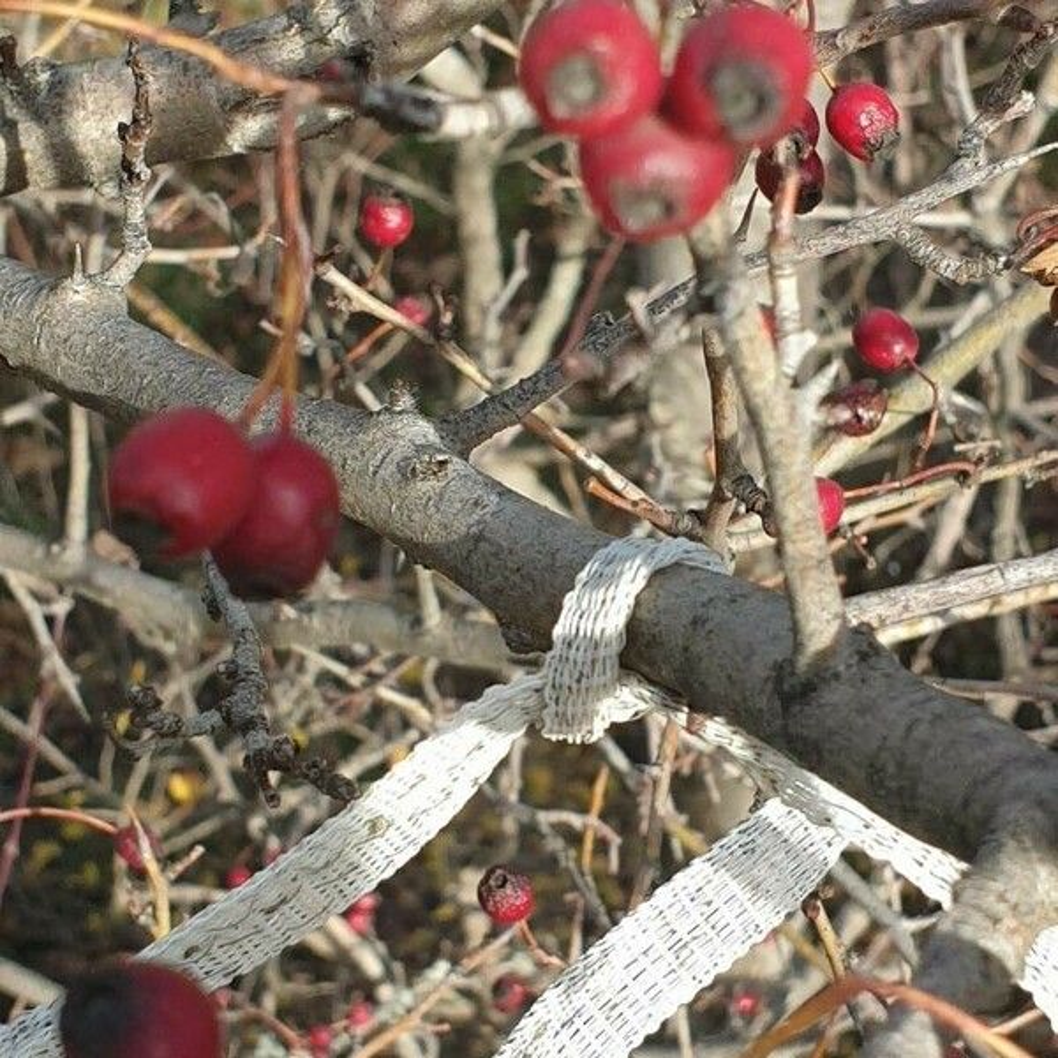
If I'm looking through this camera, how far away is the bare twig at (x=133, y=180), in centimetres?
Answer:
34.2
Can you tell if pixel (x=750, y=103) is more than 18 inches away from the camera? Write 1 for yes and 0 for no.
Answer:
0
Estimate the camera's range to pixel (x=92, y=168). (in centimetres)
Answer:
38.6
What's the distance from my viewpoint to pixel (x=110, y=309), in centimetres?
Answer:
35.9
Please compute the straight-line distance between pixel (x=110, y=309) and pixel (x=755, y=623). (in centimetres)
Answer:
13.5
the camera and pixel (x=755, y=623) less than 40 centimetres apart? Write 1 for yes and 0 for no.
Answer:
1
